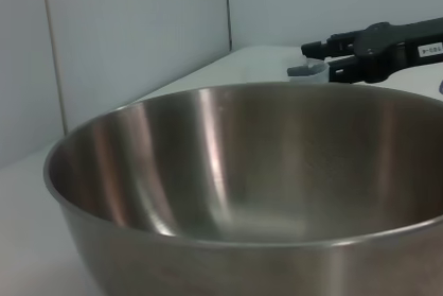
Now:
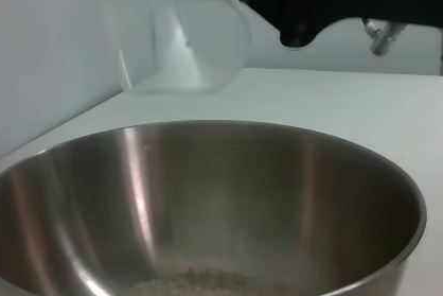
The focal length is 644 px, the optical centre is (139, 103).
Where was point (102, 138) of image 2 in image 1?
[178, 97]
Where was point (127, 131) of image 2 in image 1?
[202, 91]
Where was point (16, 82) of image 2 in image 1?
[93, 52]
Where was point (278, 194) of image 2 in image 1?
[355, 153]
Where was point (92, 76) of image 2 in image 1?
[167, 50]
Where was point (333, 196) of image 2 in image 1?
[413, 153]
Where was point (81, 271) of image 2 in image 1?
[156, 223]
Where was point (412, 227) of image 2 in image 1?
out of view
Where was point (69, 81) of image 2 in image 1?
[144, 53]
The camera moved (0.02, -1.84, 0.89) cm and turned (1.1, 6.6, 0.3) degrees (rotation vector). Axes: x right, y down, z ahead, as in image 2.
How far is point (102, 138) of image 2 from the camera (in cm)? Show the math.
Match in image 1: (178, 97)
Lens distortion: small
Without the rotation = (178, 97) rotated by (-1.1, -6.6, -0.3) degrees = (104, 109)
Disparity in y = 109 - 138 = -29 px
Pixels from centre = 109 - 103 = 6 px
Depth = (focal length * move down - pixels from centre * move ahead) / disparity = (644 * (-1.84) - 6 * 0.89) / (-29) = (-1184.96 - 5.34) / (-29) = -1190.3 / (-29) = 41.0 cm
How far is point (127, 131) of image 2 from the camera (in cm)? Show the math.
Match in image 1: (202, 91)
Lens distortion: small
Without the rotation = (202, 91) rotated by (-1.1, -6.6, -0.3) degrees = (128, 103)
Disparity in y = 103 - 131 = -28 px
Pixels from centre = 103 - 103 = 0 px
Depth = (focal length * move down - pixels from centre * move ahead) / disparity = (644 * (-1.84) - 0 * 0.89) / (-28) = (-1184.96 - 0) / (-28) = -1184.96 / (-28) = 42.3 cm
